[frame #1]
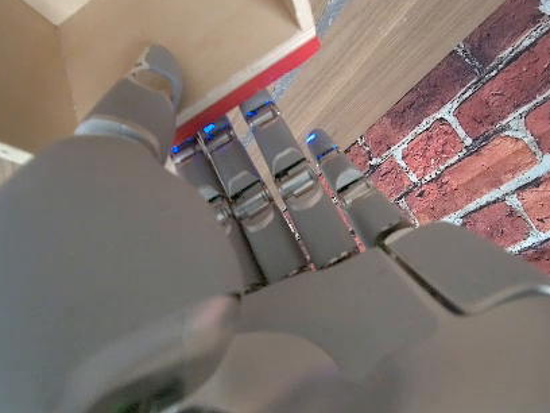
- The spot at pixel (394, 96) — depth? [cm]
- 46.5 cm.
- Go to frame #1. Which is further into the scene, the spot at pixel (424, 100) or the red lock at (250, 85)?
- The spot at pixel (424, 100).
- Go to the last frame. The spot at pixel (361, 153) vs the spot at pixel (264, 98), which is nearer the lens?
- The spot at pixel (264, 98).
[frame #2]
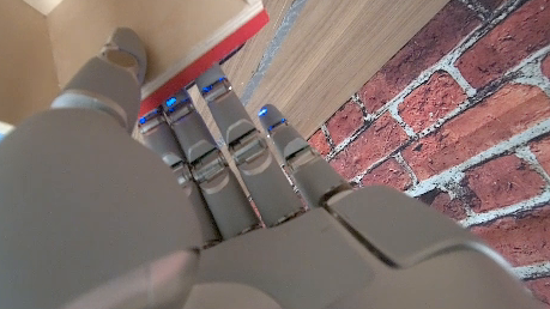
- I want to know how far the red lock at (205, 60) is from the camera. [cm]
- 11.9 cm.
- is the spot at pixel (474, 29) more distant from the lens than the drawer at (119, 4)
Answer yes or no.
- Yes.
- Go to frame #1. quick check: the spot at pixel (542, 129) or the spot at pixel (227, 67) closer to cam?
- The spot at pixel (227, 67).
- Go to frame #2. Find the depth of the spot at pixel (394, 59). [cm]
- 48.7 cm.
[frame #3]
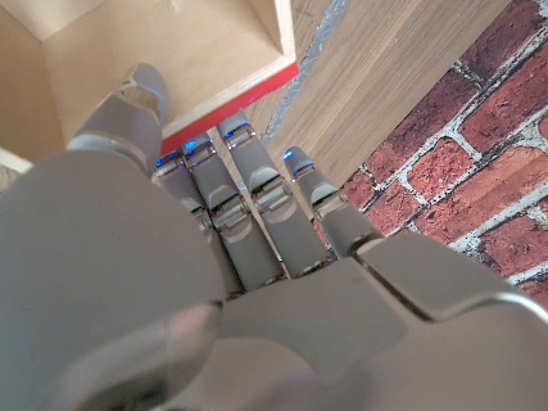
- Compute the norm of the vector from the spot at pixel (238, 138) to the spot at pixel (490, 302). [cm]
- 10.4 cm.
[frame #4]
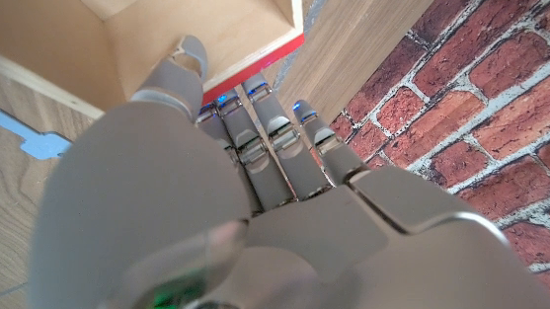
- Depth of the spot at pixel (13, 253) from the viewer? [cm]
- 32.4 cm.
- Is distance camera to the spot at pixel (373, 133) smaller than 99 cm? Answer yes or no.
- Yes.
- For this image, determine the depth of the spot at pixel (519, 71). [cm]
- 32.8 cm.
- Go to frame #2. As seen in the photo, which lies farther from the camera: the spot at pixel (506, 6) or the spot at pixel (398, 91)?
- The spot at pixel (398, 91).
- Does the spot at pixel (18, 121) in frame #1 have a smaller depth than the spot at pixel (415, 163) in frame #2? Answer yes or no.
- Yes.
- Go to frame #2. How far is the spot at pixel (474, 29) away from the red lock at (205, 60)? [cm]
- 42.6 cm.
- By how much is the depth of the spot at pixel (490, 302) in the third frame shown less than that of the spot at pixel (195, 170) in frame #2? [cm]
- 3.9 cm.
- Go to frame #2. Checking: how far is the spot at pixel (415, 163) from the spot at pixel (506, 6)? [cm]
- 21.8 cm.
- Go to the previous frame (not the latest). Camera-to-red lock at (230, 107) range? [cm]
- 13.3 cm.
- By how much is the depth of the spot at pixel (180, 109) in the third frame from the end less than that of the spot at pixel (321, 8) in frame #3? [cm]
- 12.5 cm.
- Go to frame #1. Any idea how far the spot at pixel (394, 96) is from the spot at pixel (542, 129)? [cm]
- 19.1 cm.
